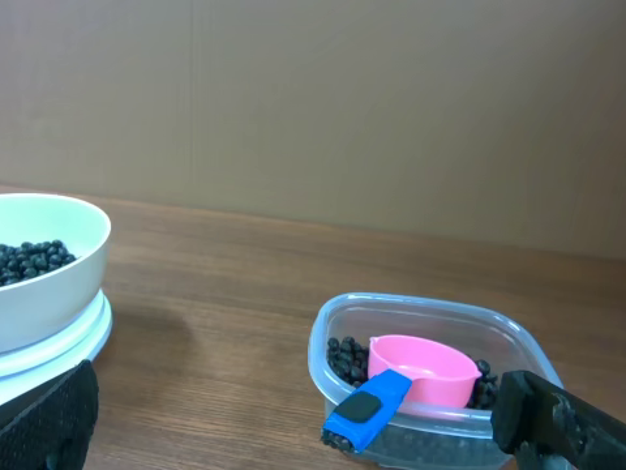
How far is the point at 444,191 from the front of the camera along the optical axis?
0.611m

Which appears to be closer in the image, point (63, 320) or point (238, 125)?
point (63, 320)

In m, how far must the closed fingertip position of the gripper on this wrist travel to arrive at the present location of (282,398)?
0.254

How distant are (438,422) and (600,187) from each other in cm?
51.4

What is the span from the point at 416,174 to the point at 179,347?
1.311 feet

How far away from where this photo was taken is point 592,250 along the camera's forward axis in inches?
24.90

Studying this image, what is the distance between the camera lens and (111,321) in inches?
14.21

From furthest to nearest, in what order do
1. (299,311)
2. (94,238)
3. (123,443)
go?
(299,311)
(94,238)
(123,443)

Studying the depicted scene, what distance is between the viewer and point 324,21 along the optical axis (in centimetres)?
52.8

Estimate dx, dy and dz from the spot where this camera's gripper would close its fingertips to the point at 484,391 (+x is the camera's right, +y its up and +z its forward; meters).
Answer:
(0.129, -0.081, 0.220)

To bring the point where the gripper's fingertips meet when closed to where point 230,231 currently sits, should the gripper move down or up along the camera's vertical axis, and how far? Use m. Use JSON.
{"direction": "up", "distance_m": 0.039}

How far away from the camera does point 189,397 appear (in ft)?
1.049

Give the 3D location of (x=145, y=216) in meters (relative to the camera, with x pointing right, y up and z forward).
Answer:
(-0.241, 0.027, 0.601)

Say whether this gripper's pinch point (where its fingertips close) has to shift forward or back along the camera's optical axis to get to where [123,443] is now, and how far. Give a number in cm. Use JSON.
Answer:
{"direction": "forward", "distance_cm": 18.4}

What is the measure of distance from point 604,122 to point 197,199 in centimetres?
57.2

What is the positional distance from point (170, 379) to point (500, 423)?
29.1 cm

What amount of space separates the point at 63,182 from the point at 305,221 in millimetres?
384

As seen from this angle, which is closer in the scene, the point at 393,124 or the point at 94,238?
the point at 94,238

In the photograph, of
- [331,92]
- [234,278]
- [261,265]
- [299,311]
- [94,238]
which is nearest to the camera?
[94,238]

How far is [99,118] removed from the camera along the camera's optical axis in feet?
1.968

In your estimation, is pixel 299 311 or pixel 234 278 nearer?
pixel 299 311

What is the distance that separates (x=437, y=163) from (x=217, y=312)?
1.204 feet

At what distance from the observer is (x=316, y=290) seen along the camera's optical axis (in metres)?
0.472

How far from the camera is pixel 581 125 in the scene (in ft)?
1.837

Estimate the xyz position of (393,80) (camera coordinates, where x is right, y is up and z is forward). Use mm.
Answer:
(104, 202, 553)

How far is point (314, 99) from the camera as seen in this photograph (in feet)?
1.869

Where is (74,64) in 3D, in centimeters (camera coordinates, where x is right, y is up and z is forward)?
(-32.9, 23.5, 57.2)
